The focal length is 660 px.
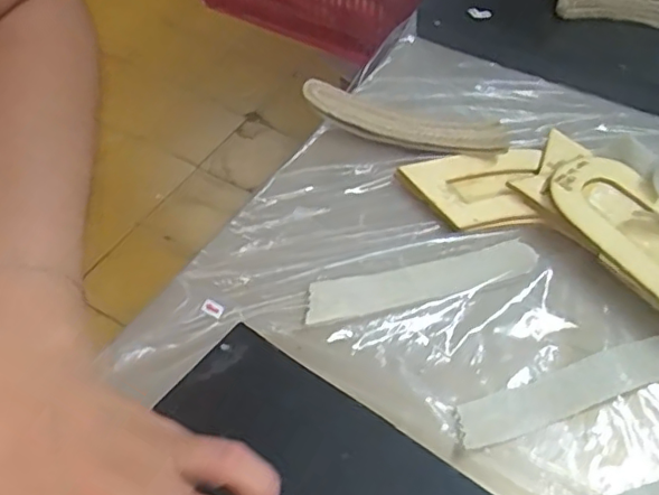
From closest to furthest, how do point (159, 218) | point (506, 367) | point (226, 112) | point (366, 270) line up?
1. point (506, 367)
2. point (366, 270)
3. point (159, 218)
4. point (226, 112)

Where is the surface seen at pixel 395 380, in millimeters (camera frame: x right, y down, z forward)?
(35, 71, 347)

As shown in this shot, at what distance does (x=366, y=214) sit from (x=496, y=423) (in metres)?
0.155

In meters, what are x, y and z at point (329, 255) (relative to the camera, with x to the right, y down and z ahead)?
(0.000, 0.005, 0.399)

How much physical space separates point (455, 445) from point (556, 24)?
0.372 metres

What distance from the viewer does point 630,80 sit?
50.2 cm

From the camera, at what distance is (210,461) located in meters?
0.237

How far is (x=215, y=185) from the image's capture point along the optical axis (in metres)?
1.428

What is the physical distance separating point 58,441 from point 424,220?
0.263 metres

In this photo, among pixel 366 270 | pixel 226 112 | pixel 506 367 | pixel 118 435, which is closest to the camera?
pixel 118 435

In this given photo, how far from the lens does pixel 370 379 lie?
1.135ft

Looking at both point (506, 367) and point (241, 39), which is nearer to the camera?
point (506, 367)

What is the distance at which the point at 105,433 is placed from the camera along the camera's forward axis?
0.233 m

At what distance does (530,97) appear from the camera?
0.502 meters

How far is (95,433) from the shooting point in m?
0.232

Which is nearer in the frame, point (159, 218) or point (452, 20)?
point (452, 20)

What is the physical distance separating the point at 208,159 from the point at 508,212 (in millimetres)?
1154

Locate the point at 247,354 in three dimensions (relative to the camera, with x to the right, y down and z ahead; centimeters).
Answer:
(-4.2, 5.5, 33.5)

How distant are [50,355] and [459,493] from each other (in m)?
0.183

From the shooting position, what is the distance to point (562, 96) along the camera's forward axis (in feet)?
1.657

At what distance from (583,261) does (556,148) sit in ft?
0.294

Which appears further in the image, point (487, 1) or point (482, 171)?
point (487, 1)

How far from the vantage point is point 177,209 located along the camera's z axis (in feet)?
4.534
